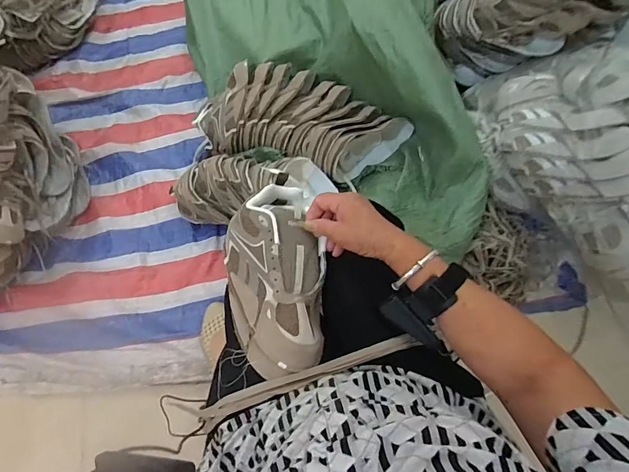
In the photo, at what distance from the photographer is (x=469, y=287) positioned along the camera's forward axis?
1.390 ft

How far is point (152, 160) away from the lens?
1039 mm

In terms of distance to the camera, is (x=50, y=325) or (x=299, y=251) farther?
(x=50, y=325)

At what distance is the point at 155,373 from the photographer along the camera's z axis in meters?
0.85

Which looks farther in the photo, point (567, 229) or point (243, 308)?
point (567, 229)

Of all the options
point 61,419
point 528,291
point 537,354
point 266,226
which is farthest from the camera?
point 528,291

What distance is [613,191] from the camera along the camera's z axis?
2.579ft

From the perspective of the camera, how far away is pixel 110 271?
0.91 meters

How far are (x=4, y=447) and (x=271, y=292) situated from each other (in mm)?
814

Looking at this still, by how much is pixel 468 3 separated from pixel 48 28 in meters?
1.16

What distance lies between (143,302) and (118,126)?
1.724 feet

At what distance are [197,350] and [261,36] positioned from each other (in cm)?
78.5

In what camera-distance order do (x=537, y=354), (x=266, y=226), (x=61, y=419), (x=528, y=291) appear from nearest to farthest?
(x=537, y=354) → (x=266, y=226) → (x=61, y=419) → (x=528, y=291)

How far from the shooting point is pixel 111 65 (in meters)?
1.20

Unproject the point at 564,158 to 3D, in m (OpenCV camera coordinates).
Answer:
(0.486, -0.152, 0.815)

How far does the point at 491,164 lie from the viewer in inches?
37.06

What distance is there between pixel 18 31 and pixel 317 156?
934 mm

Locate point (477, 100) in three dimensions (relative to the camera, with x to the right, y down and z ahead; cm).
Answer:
(39.9, -33.6, 100.8)

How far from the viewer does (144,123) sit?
1.09 metres

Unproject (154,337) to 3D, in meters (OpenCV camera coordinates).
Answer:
(-0.372, 0.235, 0.870)

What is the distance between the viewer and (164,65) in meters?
1.20

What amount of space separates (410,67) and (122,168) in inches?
30.50

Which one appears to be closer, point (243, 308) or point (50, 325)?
point (243, 308)
